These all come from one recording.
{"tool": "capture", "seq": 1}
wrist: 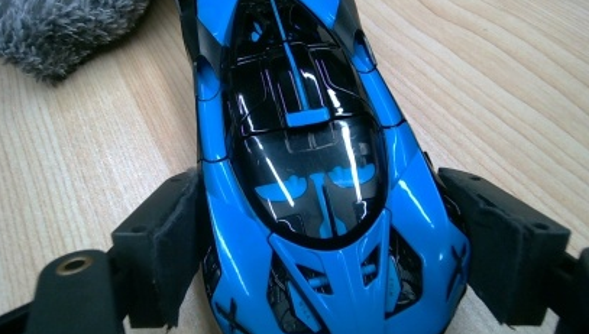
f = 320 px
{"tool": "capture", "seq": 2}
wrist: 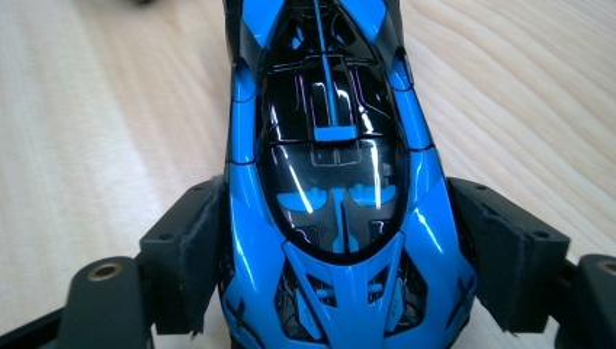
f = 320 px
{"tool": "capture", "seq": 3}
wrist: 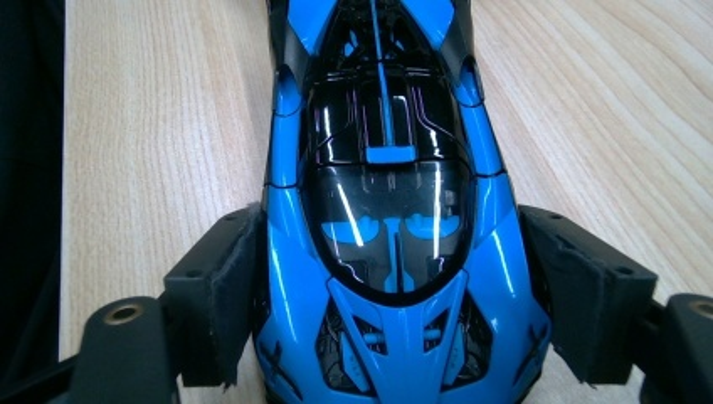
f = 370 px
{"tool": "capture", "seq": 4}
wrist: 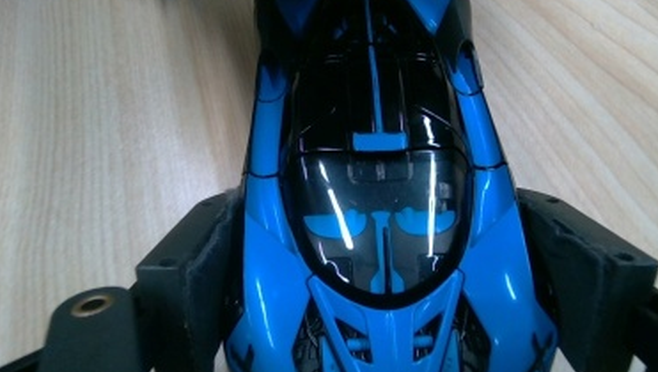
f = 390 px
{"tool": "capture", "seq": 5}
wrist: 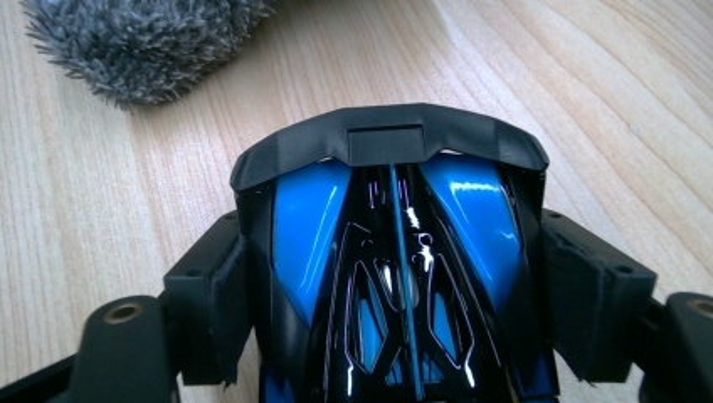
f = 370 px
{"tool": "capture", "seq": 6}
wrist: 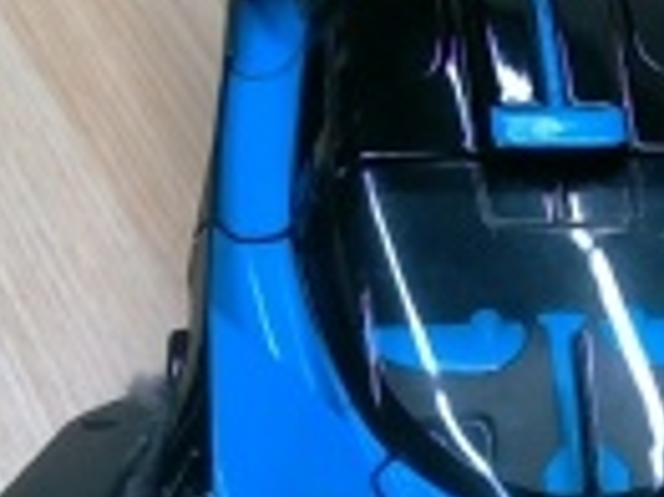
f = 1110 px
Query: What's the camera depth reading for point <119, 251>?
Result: Estimated at 0.149 m.
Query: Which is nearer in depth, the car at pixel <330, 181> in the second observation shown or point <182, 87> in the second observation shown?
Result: I'd say the car at pixel <330, 181> in the second observation shown.
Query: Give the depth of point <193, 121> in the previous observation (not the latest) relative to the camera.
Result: Around 0.120 m.
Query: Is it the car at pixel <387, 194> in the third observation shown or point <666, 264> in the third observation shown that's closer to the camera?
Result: The car at pixel <387, 194> in the third observation shown is nearer.
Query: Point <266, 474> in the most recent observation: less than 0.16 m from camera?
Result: yep
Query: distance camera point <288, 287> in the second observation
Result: It's 0.070 m away.
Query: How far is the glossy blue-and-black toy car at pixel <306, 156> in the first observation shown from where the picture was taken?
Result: That's 0.076 m.
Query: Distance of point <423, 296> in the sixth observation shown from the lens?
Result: 0.076 m or so.
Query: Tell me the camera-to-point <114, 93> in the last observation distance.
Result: Maybe 0.165 m.
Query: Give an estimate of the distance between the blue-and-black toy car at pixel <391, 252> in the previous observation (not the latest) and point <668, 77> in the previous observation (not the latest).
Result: It's about 0.127 m.
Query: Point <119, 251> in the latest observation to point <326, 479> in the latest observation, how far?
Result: Around 0.083 m, point to point.
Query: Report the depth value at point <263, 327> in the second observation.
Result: Around 0.067 m.
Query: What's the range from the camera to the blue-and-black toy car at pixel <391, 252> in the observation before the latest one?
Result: That's 0.070 m.
